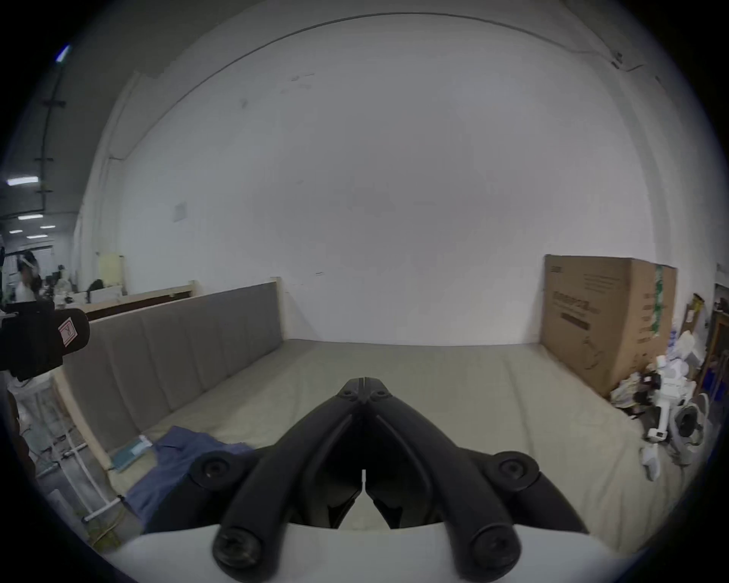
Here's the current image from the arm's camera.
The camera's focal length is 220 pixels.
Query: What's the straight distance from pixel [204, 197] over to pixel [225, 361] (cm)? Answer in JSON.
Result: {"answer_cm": 133.8}
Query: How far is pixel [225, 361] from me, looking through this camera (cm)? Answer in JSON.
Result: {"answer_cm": 75.3}
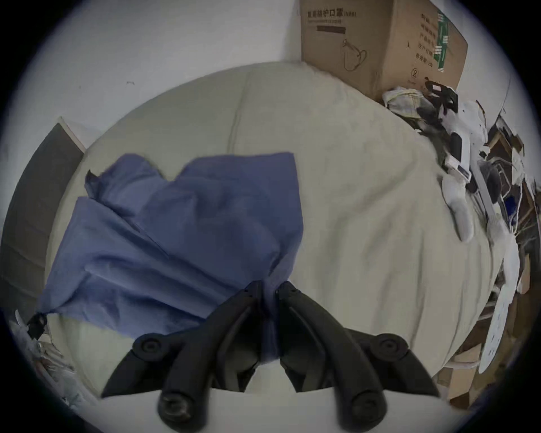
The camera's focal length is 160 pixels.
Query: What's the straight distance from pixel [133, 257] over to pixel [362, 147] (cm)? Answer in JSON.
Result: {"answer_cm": 37.1}
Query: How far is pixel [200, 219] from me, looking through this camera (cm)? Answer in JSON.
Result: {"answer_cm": 17.0}
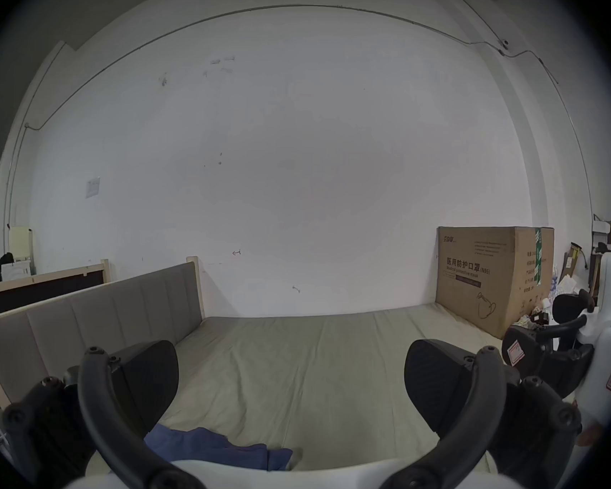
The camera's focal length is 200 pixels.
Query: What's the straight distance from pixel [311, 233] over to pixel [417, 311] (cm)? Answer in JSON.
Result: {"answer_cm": 77.9}
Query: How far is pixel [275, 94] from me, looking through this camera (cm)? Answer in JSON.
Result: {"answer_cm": 107.2}
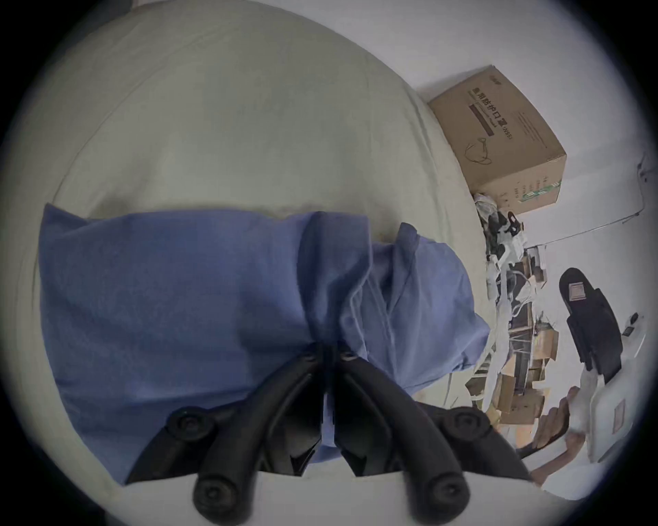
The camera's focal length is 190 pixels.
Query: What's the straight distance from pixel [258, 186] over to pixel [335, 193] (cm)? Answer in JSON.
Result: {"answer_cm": 6.7}
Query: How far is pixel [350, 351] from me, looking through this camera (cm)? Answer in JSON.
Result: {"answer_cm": 9.1}
